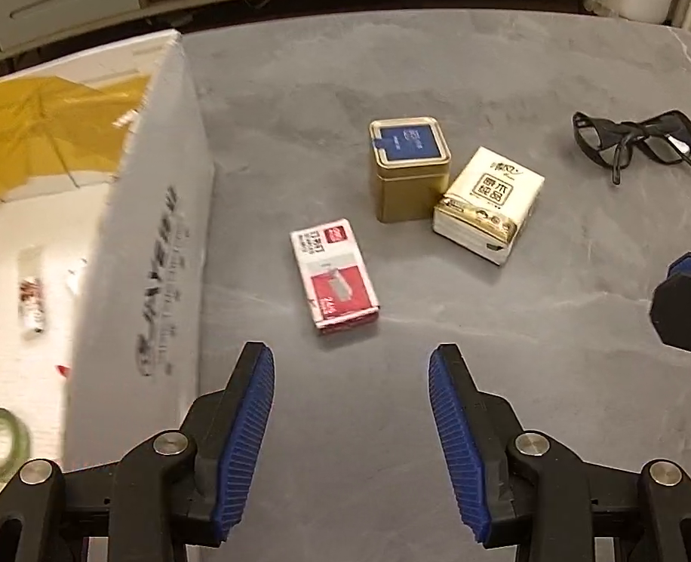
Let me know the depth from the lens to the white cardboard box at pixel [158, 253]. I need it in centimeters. 20.3 cm
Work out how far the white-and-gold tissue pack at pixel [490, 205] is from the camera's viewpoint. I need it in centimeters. 27.9 cm
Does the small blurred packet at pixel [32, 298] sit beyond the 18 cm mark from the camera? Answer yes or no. Yes
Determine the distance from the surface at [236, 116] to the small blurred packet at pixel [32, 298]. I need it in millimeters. 231 mm
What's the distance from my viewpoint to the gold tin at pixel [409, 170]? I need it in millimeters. 272 mm
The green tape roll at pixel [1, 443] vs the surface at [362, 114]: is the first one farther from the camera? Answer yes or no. No
